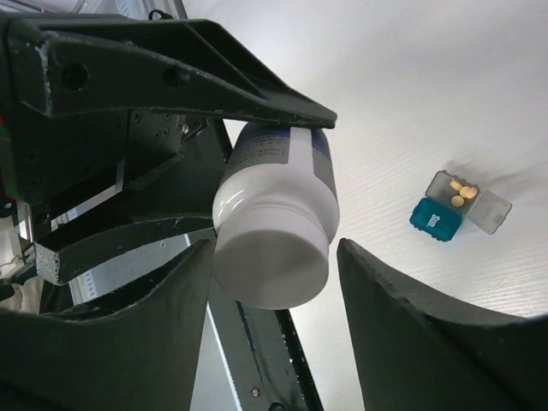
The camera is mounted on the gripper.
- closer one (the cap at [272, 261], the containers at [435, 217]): The cap.
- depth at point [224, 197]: 130 mm.
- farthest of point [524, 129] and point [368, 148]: Point [368, 148].
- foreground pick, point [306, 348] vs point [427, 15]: Point [427, 15].
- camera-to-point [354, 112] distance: 363 mm.
